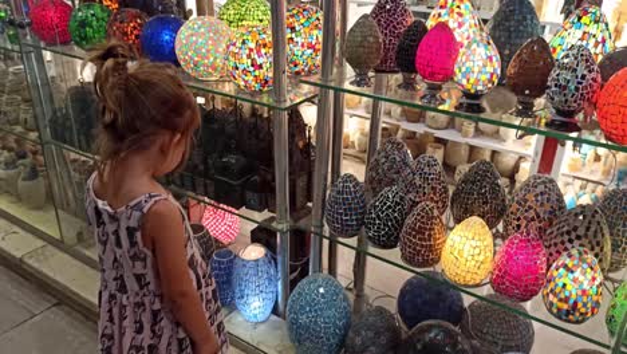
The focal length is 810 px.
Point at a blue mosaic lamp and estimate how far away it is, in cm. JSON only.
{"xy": [255, 283], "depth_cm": 226.1}
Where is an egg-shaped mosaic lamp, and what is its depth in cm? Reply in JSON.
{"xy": [572, 87], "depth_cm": 156.9}
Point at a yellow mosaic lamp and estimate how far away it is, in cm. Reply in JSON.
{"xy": [468, 252], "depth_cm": 178.1}
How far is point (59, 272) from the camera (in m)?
2.836
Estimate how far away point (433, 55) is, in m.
1.709
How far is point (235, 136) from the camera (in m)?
2.212
